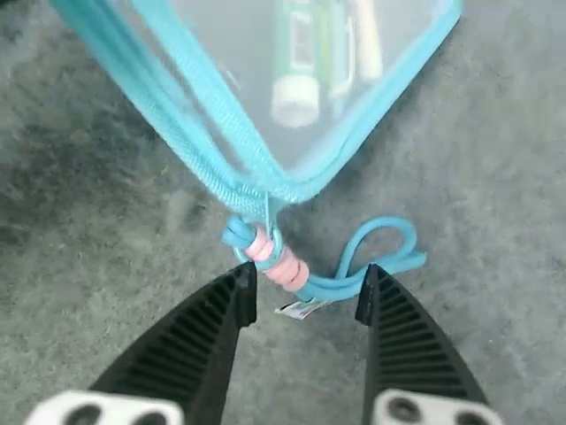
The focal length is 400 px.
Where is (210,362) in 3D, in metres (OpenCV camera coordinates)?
(-0.019, 0.036, 0.096)

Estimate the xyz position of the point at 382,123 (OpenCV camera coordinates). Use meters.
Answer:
(0.055, -0.054, 0.243)

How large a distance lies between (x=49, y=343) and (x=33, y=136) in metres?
0.101

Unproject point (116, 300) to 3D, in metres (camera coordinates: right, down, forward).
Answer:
(-0.088, 0.044, 0.201)

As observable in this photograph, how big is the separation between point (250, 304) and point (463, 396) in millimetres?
67

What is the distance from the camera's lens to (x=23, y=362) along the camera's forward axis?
189 mm

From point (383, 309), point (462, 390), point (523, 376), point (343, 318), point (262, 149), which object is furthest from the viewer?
point (523, 376)

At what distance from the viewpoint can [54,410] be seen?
0.070 m

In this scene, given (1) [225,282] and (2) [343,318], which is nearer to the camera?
(1) [225,282]

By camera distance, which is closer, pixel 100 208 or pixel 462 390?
pixel 462 390

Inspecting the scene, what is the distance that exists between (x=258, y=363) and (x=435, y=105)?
7.38 inches

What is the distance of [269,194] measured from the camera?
15.8 cm

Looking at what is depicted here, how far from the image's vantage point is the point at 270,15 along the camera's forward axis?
22.8 cm

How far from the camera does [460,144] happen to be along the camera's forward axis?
253mm

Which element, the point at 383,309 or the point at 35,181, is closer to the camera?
the point at 383,309

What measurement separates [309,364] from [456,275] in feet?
0.343

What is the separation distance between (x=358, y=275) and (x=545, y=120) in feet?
0.560

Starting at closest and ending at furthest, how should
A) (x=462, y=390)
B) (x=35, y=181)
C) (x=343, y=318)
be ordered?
(x=462, y=390), (x=35, y=181), (x=343, y=318)

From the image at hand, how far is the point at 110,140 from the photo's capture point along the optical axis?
0.206 metres

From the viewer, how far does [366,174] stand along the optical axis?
23.8cm

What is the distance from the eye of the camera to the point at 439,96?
0.253m

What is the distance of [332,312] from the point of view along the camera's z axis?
0.226 meters

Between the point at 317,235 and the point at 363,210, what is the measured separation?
32 millimetres
